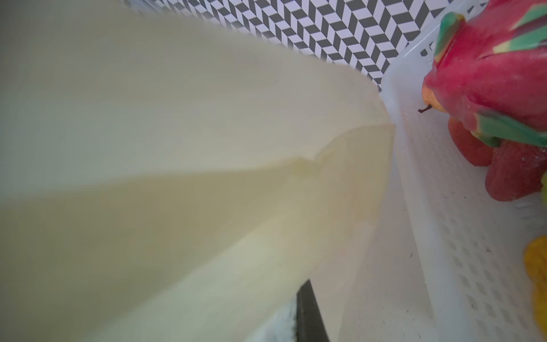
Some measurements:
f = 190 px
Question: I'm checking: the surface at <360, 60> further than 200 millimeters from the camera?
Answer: Yes.

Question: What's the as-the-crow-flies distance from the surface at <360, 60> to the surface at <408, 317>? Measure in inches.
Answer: 18.0

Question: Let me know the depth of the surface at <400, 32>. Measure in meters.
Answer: 0.363

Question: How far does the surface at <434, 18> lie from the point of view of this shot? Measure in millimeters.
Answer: 327

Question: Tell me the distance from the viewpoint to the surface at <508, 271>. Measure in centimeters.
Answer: 12.9

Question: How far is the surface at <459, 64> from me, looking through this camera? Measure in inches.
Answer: 5.4

